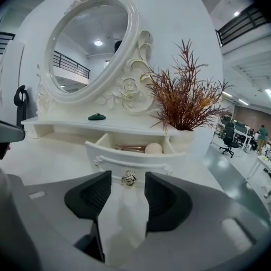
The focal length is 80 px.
(1) Looking at this photo, what's the depth of the dried reddish plant at [186, 95]?
A) 35.8 centimetres
B) 16.7 centimetres
Solution: B
(2) What's the distance from my viewpoint to the small drawer at [130, 161]?
A) 10.7 centimetres
B) 5.5 centimetres
Solution: A
(3) How far does the dried reddish plant at [186, 95] sit from the pale round puff at [153, 149]?
A) 23.0 centimetres
B) 15.2 centimetres
C) 34.7 centimetres
Solution: B
(4) Which is at less depth: the spot at [85, 132] or the pale round puff at [153, 149]?
A) the pale round puff at [153, 149]
B) the spot at [85, 132]
Solution: A
